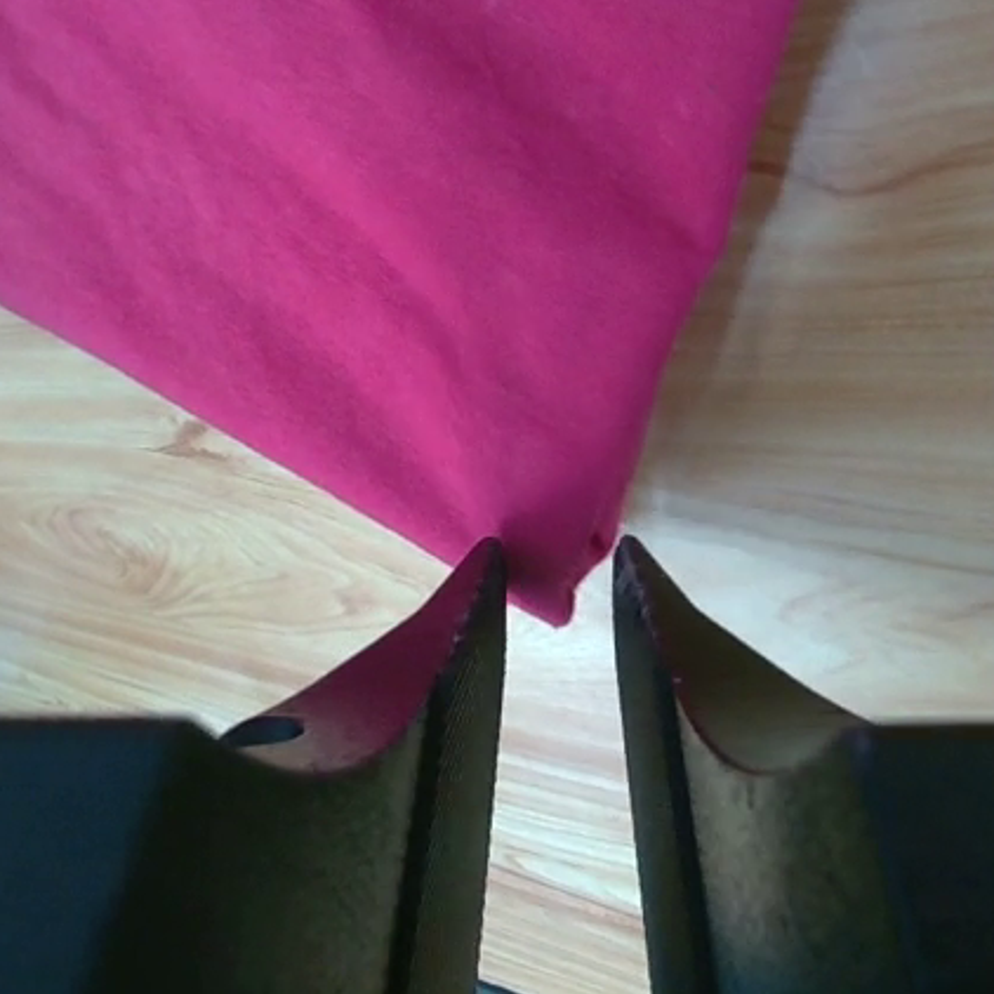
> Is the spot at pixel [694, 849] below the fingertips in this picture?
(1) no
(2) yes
(2) yes
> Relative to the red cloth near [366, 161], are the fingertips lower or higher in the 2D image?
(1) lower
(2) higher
(1) lower
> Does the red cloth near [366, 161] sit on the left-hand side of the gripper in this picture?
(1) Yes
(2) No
(1) Yes
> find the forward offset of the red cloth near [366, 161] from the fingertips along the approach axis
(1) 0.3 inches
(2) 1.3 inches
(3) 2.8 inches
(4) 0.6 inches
(2) 1.3 inches
